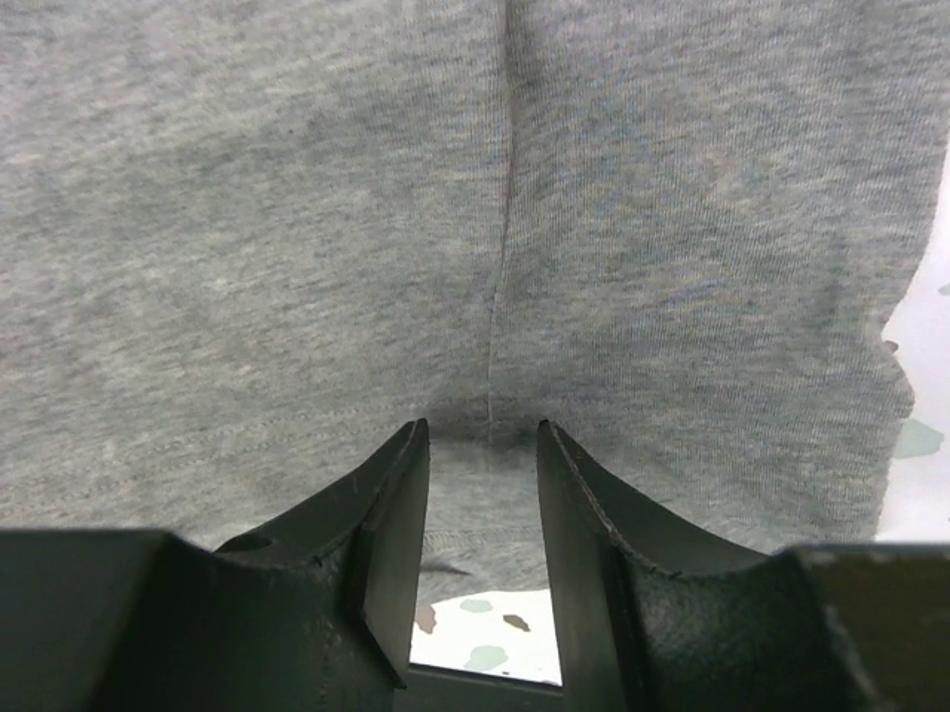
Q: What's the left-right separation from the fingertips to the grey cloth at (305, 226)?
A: 4.4 centimeters left or so.
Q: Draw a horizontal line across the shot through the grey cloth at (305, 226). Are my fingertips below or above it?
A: In the shot, the fingertips are below the grey cloth at (305, 226).
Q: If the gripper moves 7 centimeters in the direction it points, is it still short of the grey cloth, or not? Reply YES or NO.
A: NO.
